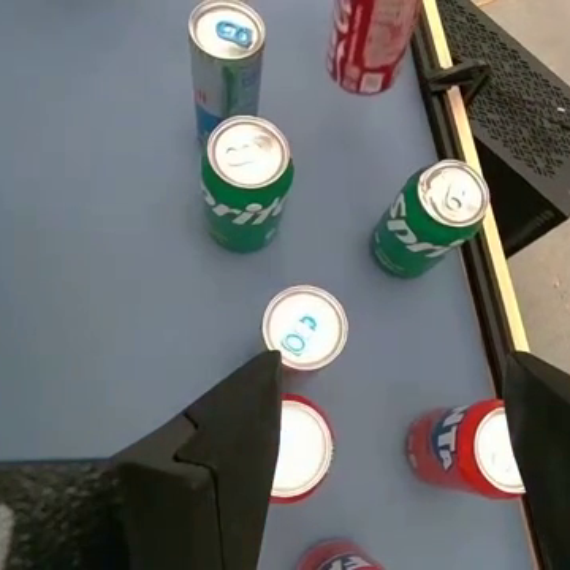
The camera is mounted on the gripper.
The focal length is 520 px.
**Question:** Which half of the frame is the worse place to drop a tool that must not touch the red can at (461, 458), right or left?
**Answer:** right

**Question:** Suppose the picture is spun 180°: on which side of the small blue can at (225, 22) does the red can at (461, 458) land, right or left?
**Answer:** left

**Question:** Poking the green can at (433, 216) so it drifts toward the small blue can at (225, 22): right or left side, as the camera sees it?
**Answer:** right

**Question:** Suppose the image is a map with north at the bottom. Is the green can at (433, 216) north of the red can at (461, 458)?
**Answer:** no

